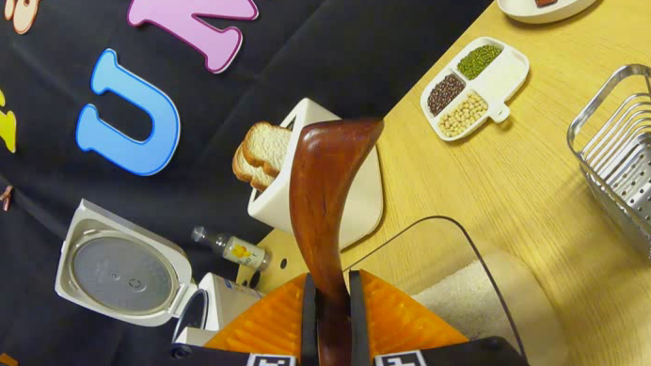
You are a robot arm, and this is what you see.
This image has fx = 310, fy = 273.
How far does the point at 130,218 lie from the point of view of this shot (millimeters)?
740 mm.
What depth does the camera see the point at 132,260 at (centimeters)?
Roughly 44.3 cm from the viewpoint.
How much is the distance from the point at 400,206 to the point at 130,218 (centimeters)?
approx 74.3 cm
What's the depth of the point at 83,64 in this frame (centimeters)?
Roughly 53.7 cm from the viewpoint.
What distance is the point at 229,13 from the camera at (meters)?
Around 0.506 m.
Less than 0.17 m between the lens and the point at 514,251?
No
